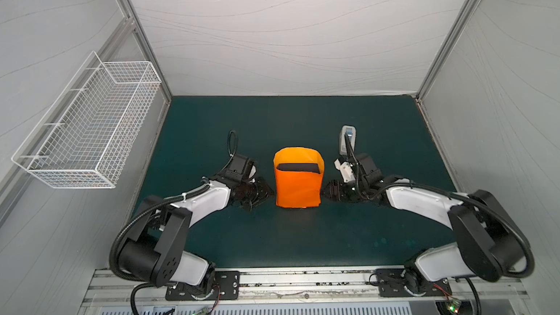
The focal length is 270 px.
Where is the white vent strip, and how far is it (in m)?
(379, 311), 0.717 m
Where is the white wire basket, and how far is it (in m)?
(88, 135), 0.703 m
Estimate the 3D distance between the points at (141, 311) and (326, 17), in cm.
107.8
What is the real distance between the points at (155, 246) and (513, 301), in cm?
94.3
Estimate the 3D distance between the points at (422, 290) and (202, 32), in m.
1.079
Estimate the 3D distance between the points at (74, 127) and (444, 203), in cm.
86.9
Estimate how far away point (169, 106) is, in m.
1.225
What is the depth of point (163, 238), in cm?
44.3
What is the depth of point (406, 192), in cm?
60.2
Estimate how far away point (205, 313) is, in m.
0.698
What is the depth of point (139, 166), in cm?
103.9
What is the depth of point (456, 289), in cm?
77.8
